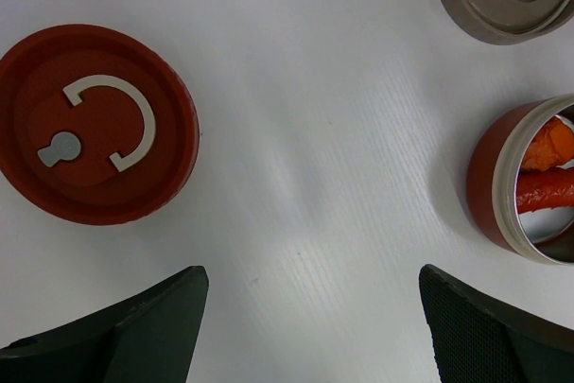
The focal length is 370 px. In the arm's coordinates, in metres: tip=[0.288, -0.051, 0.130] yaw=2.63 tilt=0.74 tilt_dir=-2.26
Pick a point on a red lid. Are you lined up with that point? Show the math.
Red lid: pixel (99, 131)
Going straight down, the gripper lands at: (285, 231)
Gap right in the image ≈ -0.112 m
Gap up in the image ≈ 0.067 m
Image right, in the arm's axes = (cos(yaw), sin(yaw)) = (cos(2.63), sin(2.63)) = (-0.872, 0.490)
Image up, in the arm's axes = (-sin(yaw), cos(yaw)) = (-0.490, -0.872)
Move = gap right × image right + gap up × image up = -0.112 × (-0.872, 0.490) + 0.067 × (-0.490, -0.872) = (0.065, -0.113) m
Target = tip + move = (0.288, -0.051) + (0.065, -0.113) = (0.353, -0.164) m
Length of the move = √(0.065² + (-0.113)²) = 0.130 m
Lined up (within 0.02 m)? 0.130 ≥ 0.02, so no
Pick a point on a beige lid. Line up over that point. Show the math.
Beige lid: pixel (495, 21)
Going straight down, the gripper lands at: (285, 231)
Gap right in the image ≈ 0.145 m
Gap up in the image ≈ 0.144 m
Image right, in the arm's axes = (cos(yaw), sin(yaw)) = (cos(2.63), sin(2.63)) = (-0.872, 0.490)
Image up, in the arm's axes = (-sin(yaw), cos(yaw)) = (-0.490, -0.872)
Move = gap right × image right + gap up × image up = 0.145 × (-0.872, 0.490) + 0.144 × (-0.490, -0.872) = (-0.197, -0.055) m
Target = tip + move = (0.288, -0.051) + (-0.197, -0.055) = (0.091, -0.106) m
Length of the move = √((-0.197)² + (-0.055)²) = 0.205 m
Lined up before the move (within 0.02 m)? 0.205 ≥ 0.02, so no
